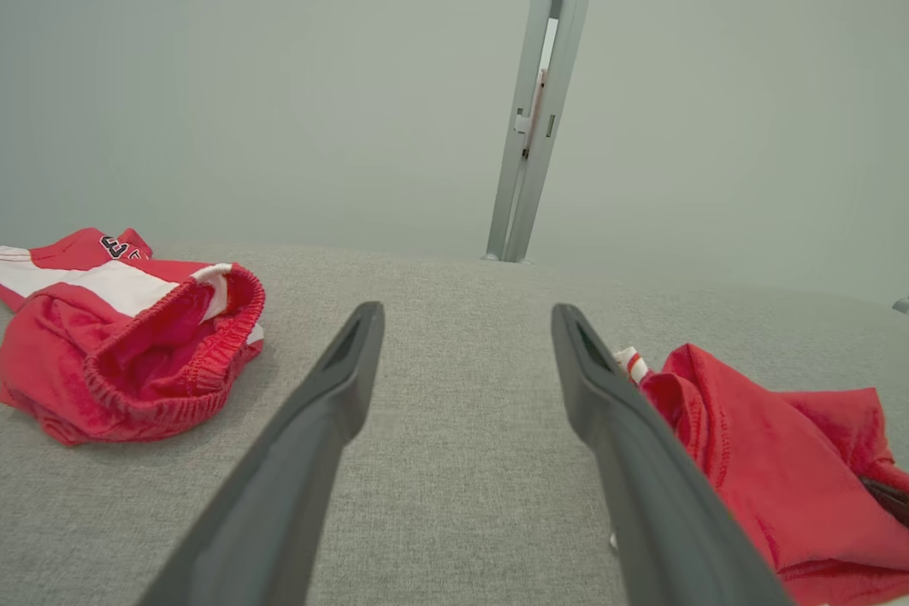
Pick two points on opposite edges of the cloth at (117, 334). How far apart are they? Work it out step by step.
Real size: about 14.5 cm
Edge pixels: (3, 340), (260, 328)
Apparent size = sqrt((260 - 3)^2 + (340 - 328)^2) = 257 px
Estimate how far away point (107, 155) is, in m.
0.671
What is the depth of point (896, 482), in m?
0.234
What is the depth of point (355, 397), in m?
0.082
